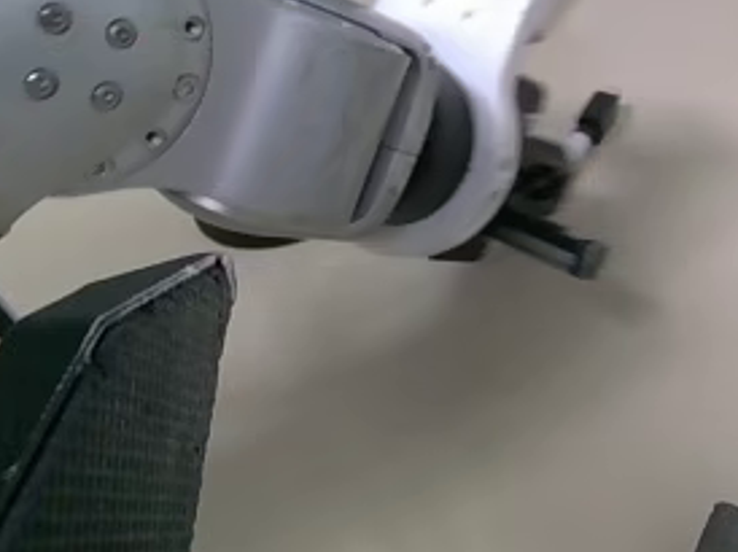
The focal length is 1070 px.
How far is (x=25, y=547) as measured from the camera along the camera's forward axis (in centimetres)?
6.5

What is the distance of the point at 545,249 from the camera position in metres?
0.306

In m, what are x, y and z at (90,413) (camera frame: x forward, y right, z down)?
(0.073, -0.018, 0.009)

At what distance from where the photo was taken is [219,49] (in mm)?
219

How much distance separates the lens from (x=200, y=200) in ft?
0.768

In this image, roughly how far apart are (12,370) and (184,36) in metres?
0.146

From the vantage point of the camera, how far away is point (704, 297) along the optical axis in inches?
12.73

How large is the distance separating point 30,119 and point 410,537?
0.441ft

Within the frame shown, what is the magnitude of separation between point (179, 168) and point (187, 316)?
0.136 m

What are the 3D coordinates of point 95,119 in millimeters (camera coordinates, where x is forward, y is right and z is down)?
(207, -51, -30)

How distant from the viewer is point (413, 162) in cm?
26.2

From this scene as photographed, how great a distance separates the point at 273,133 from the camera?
23.1 centimetres

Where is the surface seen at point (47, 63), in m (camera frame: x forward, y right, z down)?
(0.197, -0.057, -0.038)

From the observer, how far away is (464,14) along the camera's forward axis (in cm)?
28.4

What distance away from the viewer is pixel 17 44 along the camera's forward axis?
7.65 inches
